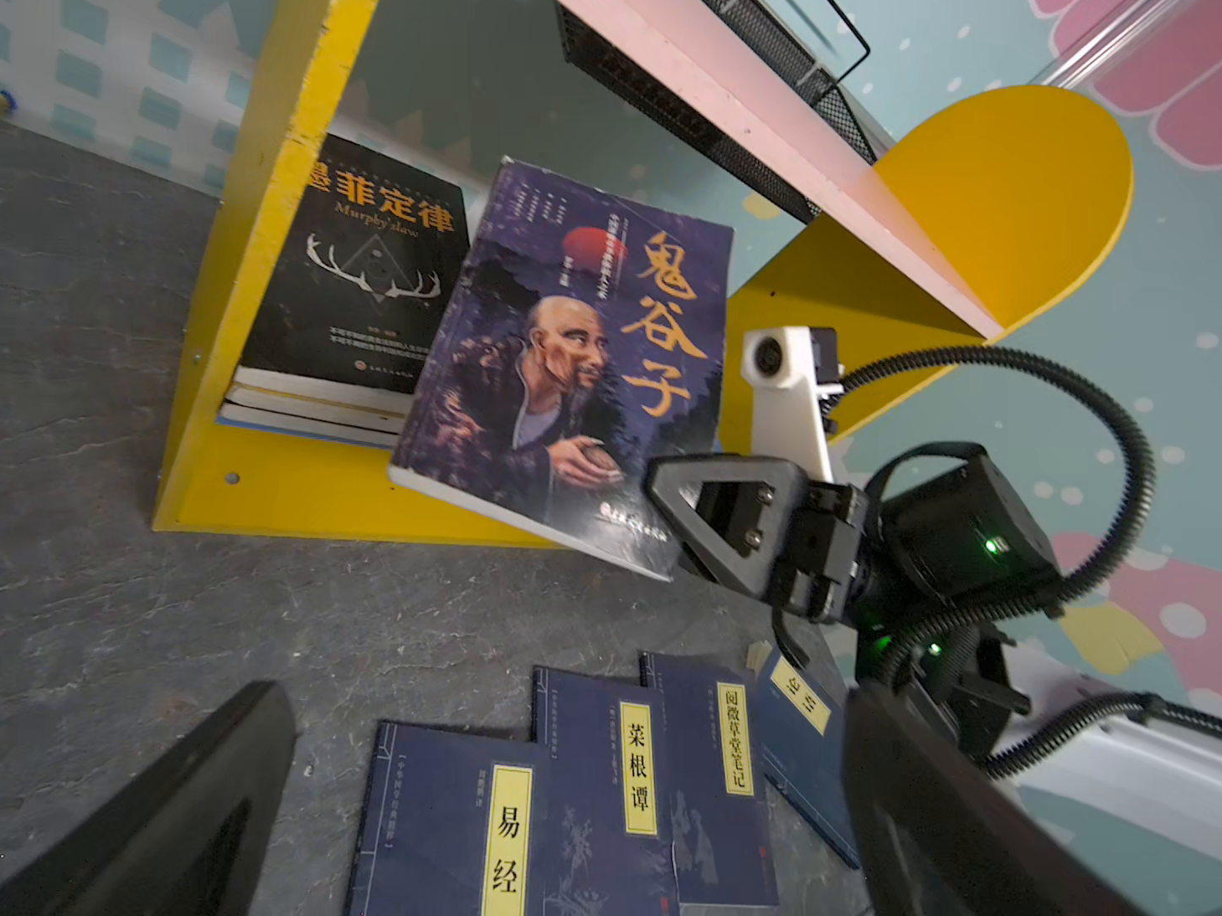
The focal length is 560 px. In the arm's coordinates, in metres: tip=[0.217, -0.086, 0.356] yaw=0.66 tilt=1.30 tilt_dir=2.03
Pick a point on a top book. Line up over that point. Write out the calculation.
Top book: pixel (376, 244)
Spot straight below the gripper: (176, 905)
Gap right in the picture ≈ -0.041 m, after correcting for the viewing angle (in raw pixels, the point is right of the landing spot)
Gap up in the picture ≈ 0.301 m
Picture right, in the arm's axes = (cos(yaw), sin(yaw)) = (cos(0.66), sin(0.66)) = (0.790, 0.613)
Picture up, in the arm's axes = (-sin(yaw), cos(yaw)) = (-0.613, 0.790)
Move = gap right · picture right + gap up · picture up = -0.041 · (0.790, 0.613) + 0.301 · (-0.613, 0.790) = (-0.217, 0.213) m
Goal = tip + move = (0.217, -0.086) + (-0.217, 0.213) = (0.000, 0.127) m
Length of the move = √((-0.217)² + 0.213²) = 0.304 m
Already lined up (within 0.02 m)? 0.304 ≥ 0.02, so no
